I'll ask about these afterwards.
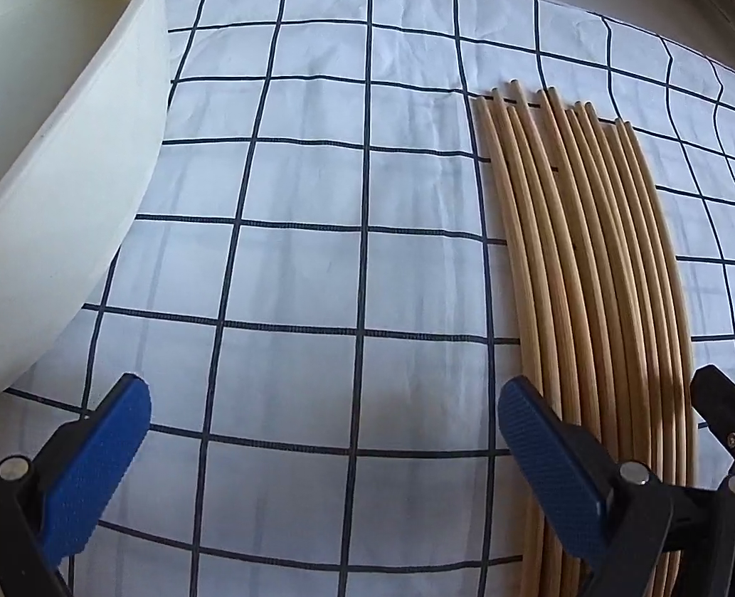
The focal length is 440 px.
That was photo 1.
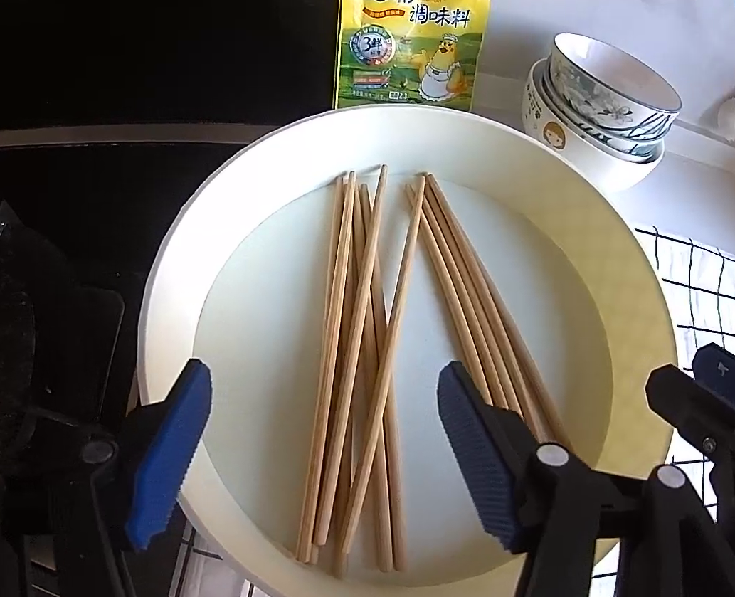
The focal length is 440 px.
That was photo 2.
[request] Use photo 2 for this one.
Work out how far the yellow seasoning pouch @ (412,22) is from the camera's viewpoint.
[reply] Somewhere near 30.1 cm.
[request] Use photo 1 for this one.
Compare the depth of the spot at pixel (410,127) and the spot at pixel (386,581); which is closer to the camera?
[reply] The spot at pixel (386,581) is nearer.
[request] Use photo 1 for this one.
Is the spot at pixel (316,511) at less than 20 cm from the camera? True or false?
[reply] true
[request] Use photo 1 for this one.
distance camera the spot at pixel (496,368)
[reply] It's about 14.6 cm away.
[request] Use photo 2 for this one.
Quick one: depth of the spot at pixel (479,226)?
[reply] The camera is 29.1 cm from the spot at pixel (479,226).
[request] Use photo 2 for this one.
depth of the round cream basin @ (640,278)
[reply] Maybe 23.7 cm.
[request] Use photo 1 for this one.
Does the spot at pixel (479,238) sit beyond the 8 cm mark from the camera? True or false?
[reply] true
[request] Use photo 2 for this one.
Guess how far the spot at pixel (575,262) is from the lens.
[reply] I'd estimate 28.5 cm.
